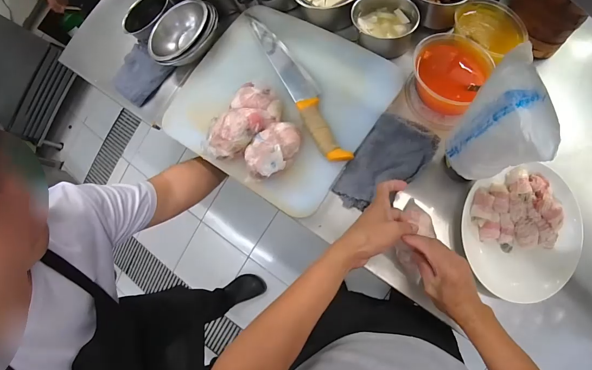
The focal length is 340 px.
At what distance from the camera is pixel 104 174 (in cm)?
172.0

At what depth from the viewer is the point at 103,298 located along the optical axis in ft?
2.095

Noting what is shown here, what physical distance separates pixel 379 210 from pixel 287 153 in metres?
0.189

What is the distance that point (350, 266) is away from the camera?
1.385 ft

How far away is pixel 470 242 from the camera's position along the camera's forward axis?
0.501 meters

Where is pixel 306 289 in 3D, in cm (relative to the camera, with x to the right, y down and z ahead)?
(1.2, 12.5, 38.9)

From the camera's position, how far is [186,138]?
62.3cm

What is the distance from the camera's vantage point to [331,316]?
0.688 metres

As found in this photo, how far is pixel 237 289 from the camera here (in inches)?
53.70

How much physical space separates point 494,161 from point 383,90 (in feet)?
0.953

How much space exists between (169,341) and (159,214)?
0.453 metres

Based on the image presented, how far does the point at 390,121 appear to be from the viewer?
569 millimetres

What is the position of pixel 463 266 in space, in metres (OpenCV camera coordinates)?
(0.220, 0.102, 0.392)

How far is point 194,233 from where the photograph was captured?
152.3 cm

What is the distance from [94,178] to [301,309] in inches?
73.34

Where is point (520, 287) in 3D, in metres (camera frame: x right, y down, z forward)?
(0.370, 0.156, 0.444)

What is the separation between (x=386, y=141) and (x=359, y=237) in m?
0.231

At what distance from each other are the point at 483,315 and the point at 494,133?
0.251 metres
